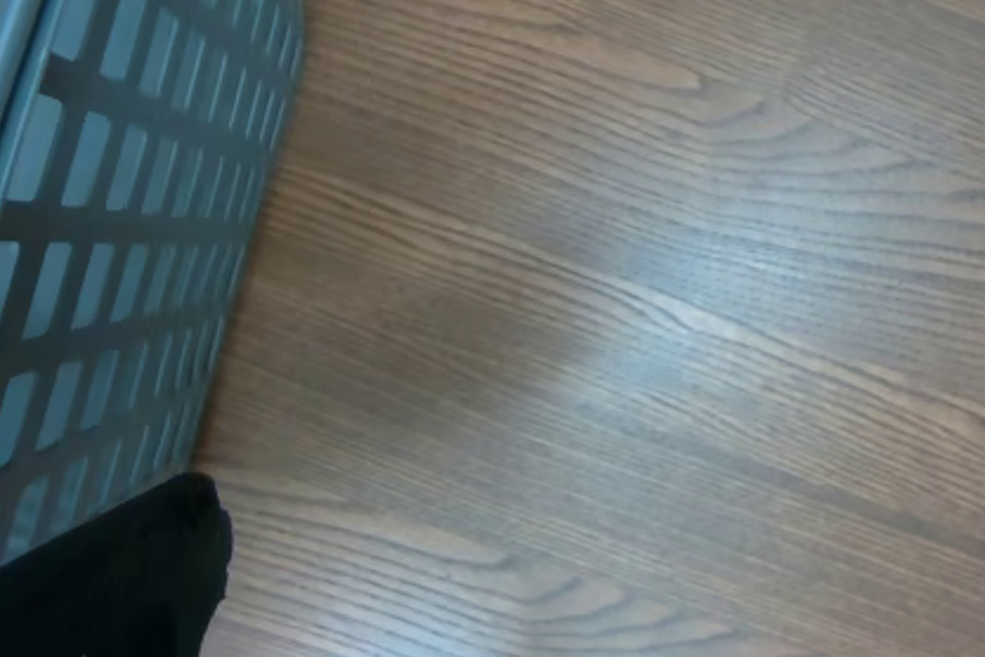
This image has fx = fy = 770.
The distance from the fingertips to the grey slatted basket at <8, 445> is 0.192m.
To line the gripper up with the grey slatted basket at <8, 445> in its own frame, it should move 0.158m to the left and 0.064m down.
